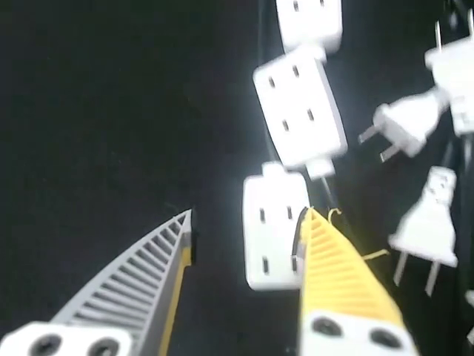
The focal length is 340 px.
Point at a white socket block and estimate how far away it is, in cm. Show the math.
Location: (271, 236)
Edges: (275, 162), (275, 289)
Size in pixels = 289 − 162 = 127 px
True size ≈ 5.3 cm
Depth = focal length × true size ÷ size in pixels = 340 × 5.3 ÷ 127 = 14.2 cm
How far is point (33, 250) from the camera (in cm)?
19.5
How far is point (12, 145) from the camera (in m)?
0.214
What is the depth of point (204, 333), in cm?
16.0
